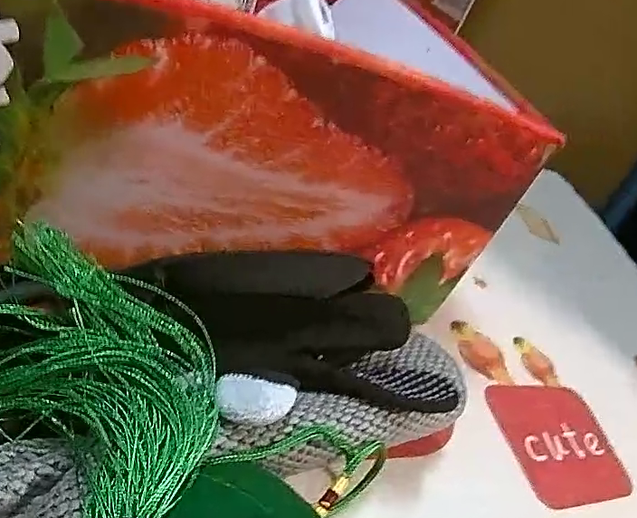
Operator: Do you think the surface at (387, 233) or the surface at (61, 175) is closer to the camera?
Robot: I'd say the surface at (61, 175).
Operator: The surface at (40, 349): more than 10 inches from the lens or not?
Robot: no
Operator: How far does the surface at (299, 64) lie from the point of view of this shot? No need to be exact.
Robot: Somewhere near 8 inches.
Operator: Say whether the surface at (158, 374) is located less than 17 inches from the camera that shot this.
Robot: yes
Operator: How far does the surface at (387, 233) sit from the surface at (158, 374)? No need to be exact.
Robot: Close to 5 inches.
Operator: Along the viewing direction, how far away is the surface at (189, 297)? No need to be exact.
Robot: About 8 inches.
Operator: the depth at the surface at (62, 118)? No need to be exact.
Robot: 8 inches from the camera.
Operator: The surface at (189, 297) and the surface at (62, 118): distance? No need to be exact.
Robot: Roughly 3 inches.
